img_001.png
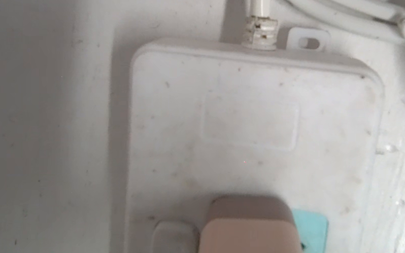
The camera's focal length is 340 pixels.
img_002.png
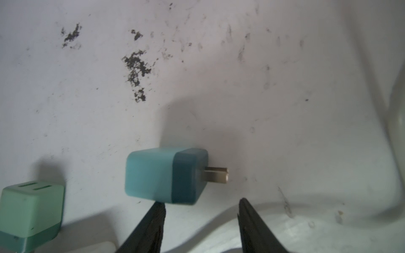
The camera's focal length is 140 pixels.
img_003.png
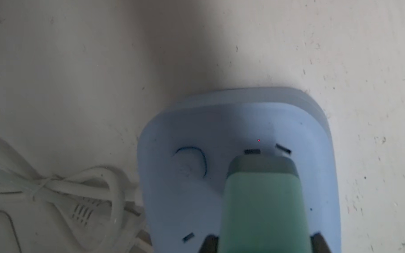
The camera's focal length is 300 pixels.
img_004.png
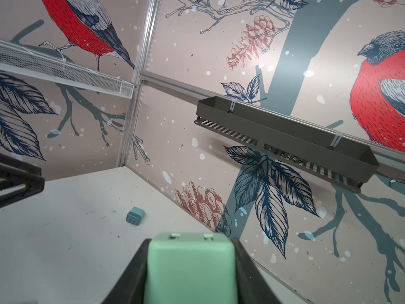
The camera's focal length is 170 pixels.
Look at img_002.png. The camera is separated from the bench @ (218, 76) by one hundred eighteen millimetres.
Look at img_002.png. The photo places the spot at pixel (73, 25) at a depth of one hundred fifty-four millimetres.
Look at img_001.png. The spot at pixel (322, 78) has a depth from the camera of ninety-five millimetres.
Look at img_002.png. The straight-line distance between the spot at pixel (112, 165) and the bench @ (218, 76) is one hundred twenty-three millimetres.
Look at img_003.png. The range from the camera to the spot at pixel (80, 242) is two hundred thirty-nine millimetres.
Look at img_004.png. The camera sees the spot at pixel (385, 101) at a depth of four hundred thirty-three millimetres.
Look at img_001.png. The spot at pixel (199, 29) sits one hundred twenty-eight millimetres from the camera.
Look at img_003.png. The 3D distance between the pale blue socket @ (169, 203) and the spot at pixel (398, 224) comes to one hundred twenty-two millimetres.
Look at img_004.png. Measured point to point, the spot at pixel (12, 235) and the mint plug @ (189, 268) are five hundred twenty-seven millimetres apart.
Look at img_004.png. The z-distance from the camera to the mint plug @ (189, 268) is seventy-four millimetres.
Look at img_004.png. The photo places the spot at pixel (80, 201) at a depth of five hundred fifteen millimetres.
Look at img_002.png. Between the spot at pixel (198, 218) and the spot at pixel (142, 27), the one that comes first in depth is the spot at pixel (198, 218).
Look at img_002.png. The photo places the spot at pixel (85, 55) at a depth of one hundred forty-eight millimetres.
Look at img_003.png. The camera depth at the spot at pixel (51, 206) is two hundred thirty-four millimetres.
